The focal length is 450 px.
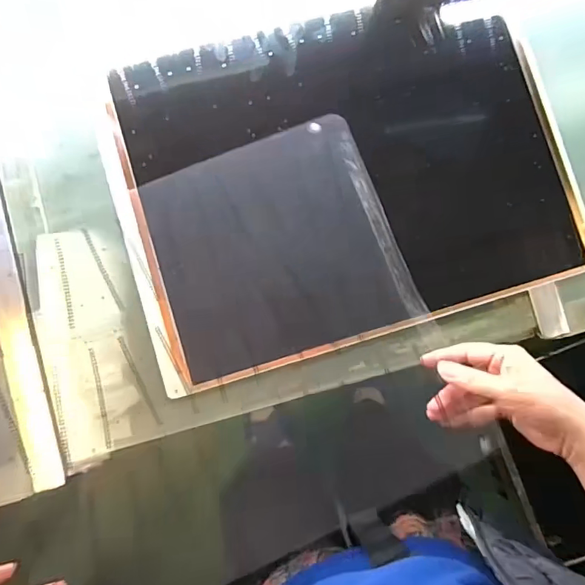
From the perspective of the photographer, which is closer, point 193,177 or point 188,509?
point 193,177

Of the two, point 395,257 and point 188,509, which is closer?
point 395,257

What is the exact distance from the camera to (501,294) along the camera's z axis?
0.446 m

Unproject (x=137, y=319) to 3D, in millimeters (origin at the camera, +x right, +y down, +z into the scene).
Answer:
(-142, 24, 430)

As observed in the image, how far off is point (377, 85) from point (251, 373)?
12.52 inches

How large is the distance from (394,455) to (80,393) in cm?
97.2

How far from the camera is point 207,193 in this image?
442mm

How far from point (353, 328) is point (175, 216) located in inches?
8.06

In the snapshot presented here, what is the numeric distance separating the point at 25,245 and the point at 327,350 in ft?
0.993

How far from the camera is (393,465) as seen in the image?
3.971 feet

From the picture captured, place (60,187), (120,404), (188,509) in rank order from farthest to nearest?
(188,509) → (60,187) → (120,404)

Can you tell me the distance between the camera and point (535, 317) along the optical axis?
1.445 feet

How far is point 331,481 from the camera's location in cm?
121.5

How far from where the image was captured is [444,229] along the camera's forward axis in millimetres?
449

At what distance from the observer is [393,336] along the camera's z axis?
436 millimetres

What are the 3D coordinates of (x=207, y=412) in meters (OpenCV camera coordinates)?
(-0.074, 0.107, 0.415)

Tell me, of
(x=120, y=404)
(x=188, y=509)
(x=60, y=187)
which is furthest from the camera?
(x=188, y=509)

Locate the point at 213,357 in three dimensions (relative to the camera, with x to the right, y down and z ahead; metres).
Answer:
(-0.072, 0.060, 0.431)

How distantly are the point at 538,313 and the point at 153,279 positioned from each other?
0.383 meters

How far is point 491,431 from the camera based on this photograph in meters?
0.369

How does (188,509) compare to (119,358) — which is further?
(188,509)

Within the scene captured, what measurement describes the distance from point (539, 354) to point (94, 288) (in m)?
0.981

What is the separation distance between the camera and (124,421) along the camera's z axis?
16.06 inches
